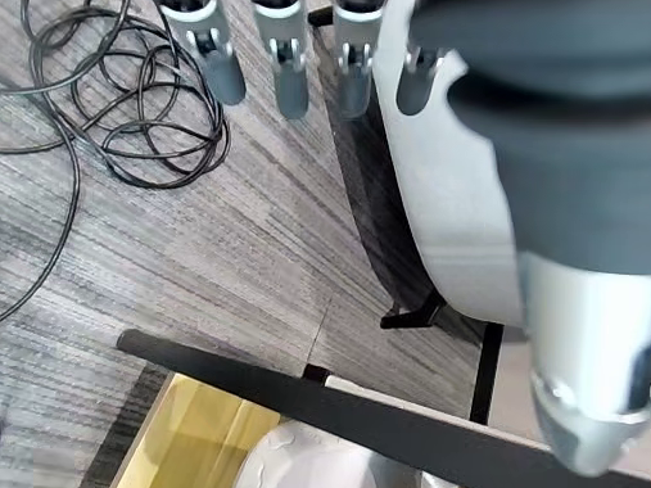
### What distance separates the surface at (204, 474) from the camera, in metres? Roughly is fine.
About 0.42 m.

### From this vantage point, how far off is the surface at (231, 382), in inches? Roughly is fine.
About 11 in.

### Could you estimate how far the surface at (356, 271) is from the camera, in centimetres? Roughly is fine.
About 78 cm.

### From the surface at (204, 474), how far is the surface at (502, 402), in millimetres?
About 854 mm.

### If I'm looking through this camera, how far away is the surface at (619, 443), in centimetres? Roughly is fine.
About 9 cm.

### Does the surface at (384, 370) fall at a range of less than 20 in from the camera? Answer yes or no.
No.

